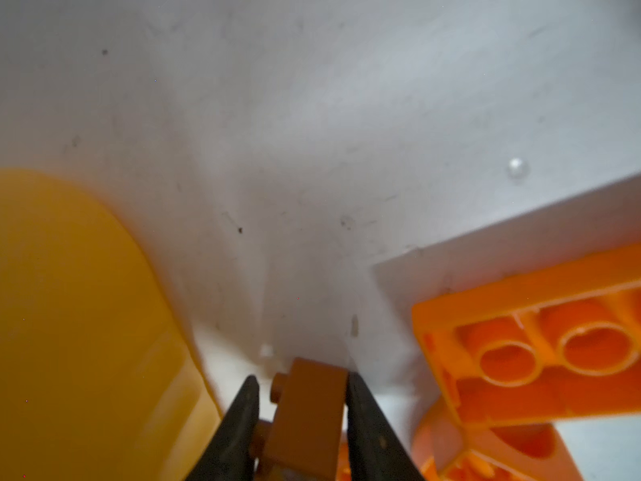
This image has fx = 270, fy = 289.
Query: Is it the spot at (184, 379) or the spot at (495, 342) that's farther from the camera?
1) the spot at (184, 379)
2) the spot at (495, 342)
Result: 1)
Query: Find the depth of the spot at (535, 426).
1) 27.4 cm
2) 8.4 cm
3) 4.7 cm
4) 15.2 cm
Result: 2)
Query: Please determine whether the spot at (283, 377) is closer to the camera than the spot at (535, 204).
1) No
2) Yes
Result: 1)
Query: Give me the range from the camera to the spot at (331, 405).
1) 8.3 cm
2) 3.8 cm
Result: 1)
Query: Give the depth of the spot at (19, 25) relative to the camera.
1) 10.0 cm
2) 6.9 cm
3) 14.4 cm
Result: 2)
